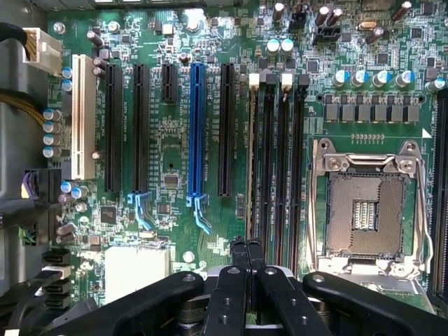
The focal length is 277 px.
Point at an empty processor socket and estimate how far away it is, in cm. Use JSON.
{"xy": [364, 211], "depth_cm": 18.6}
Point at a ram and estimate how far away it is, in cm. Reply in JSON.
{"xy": [251, 161], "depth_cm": 19.1}
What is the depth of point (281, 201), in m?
0.189
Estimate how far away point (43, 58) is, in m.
0.183
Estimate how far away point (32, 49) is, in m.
0.174
